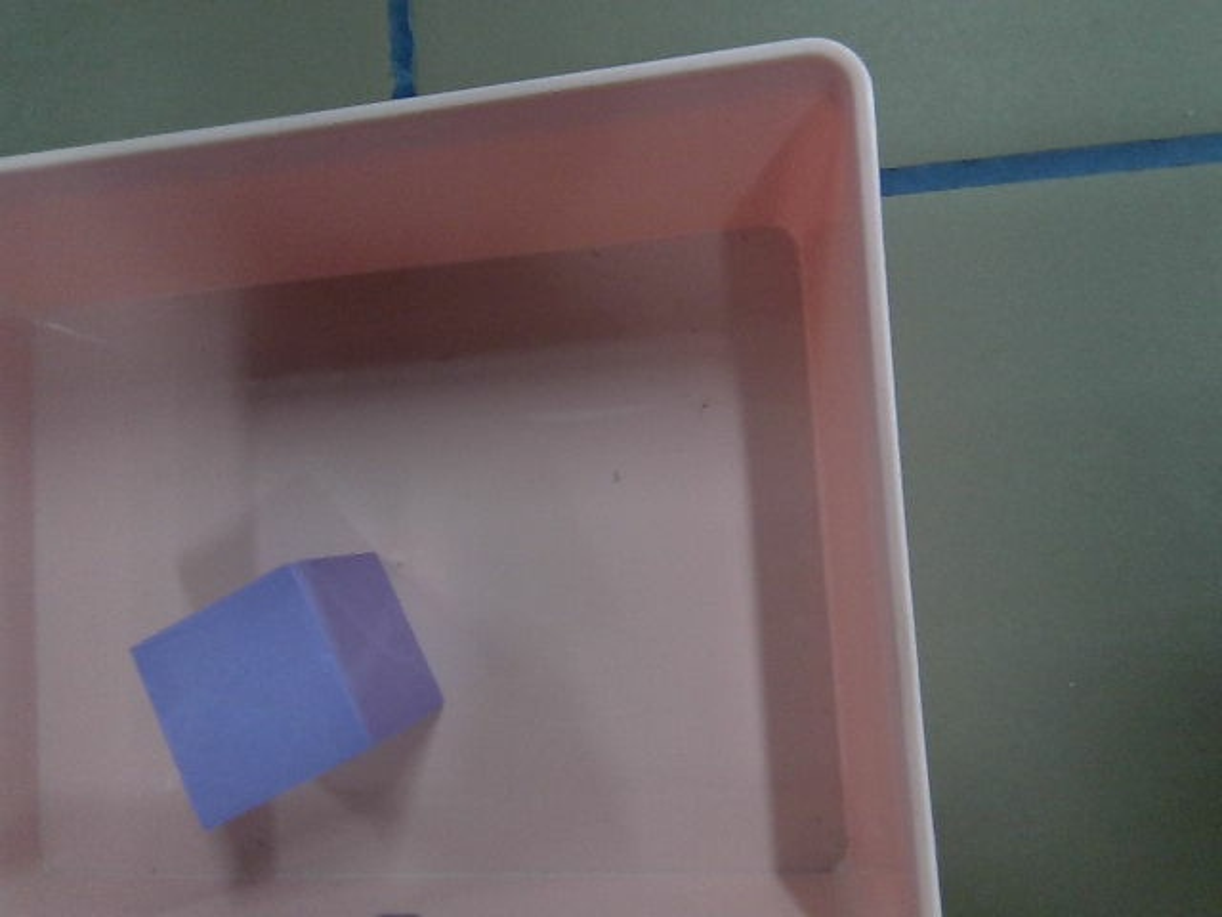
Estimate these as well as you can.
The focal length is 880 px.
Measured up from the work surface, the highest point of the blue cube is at 6.4 cm.
